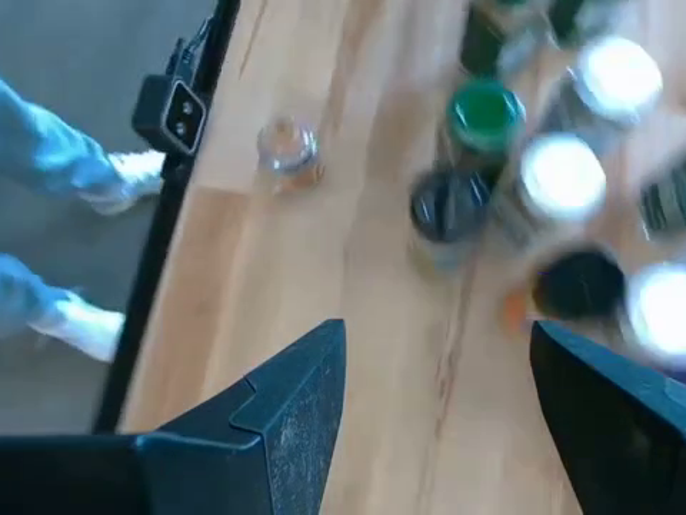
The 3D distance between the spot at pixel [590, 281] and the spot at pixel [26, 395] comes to 1.361 m.
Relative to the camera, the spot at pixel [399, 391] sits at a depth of 0.336 m.
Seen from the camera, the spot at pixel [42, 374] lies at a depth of 1.210 m.
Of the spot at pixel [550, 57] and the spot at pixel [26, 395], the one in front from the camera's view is the spot at pixel [550, 57].
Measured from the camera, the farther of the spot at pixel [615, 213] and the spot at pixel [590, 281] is the spot at pixel [615, 213].
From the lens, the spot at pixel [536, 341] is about 0.097 m away.
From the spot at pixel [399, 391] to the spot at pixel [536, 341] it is 0.251 m.
